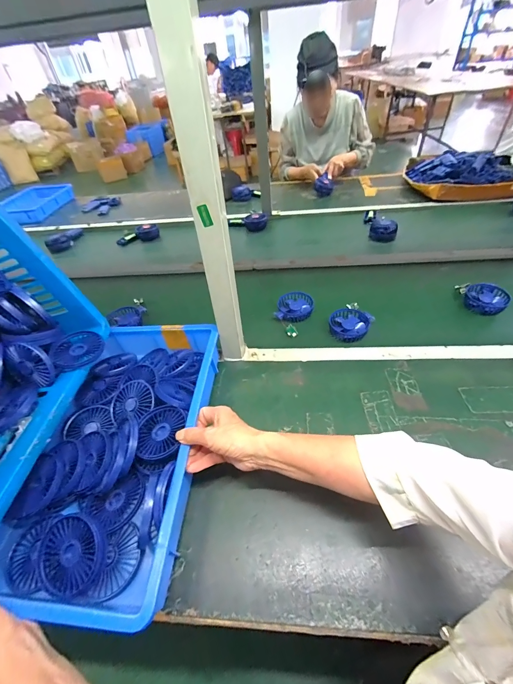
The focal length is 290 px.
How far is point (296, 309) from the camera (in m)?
0.713
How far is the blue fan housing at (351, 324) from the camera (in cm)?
66.4
